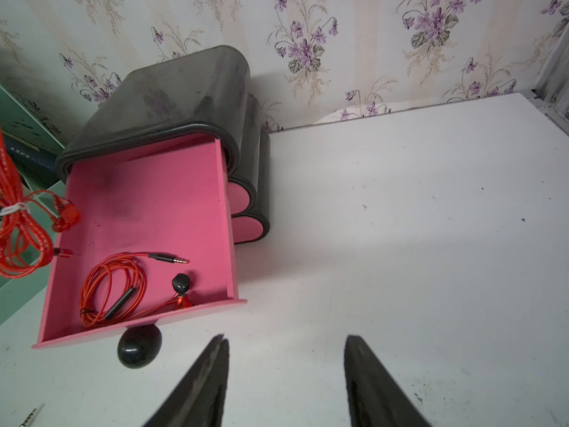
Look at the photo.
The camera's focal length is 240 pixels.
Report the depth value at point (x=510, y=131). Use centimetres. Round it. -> ~38 centimeters
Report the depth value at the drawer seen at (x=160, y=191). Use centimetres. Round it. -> ~26 centimeters
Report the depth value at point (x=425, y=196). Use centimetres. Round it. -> ~34 centimeters
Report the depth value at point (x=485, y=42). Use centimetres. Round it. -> ~43 centimeters
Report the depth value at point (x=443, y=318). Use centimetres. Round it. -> ~25 centimeters
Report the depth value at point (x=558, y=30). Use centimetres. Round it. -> ~41 centimeters
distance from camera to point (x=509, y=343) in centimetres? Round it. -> ~23 centimeters
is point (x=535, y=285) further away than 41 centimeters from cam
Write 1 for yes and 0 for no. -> 0
